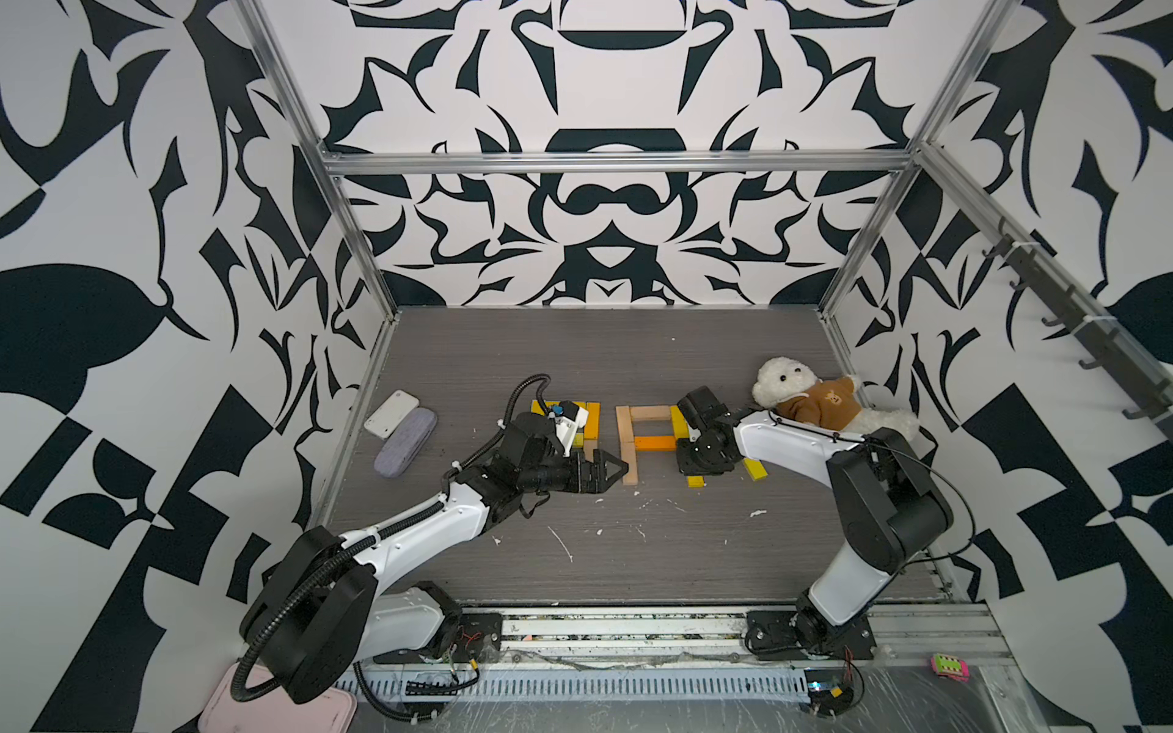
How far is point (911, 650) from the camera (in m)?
0.748
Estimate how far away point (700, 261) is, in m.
1.170
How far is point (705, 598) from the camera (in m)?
0.800
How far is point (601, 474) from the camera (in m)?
0.710
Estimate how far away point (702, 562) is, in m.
0.840
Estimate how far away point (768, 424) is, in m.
0.639
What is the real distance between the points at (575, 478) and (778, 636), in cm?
42.3
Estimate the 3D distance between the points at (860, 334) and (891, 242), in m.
0.224
